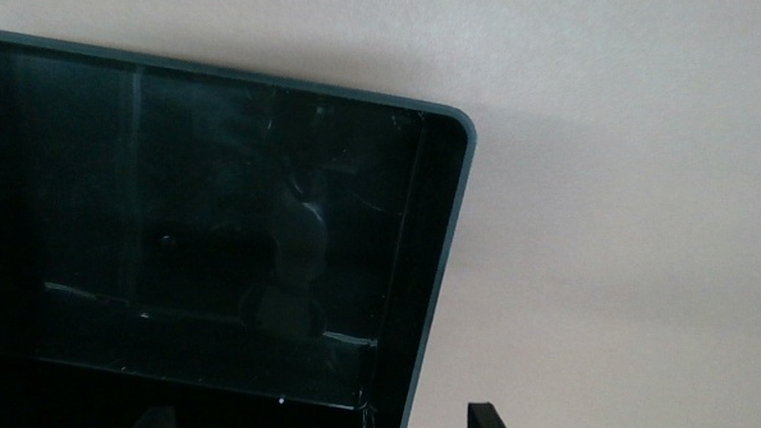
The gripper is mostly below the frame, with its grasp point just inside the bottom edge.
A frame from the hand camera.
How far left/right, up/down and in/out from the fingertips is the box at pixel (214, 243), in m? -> left: 0.081, up: 0.033, forward: 0.172
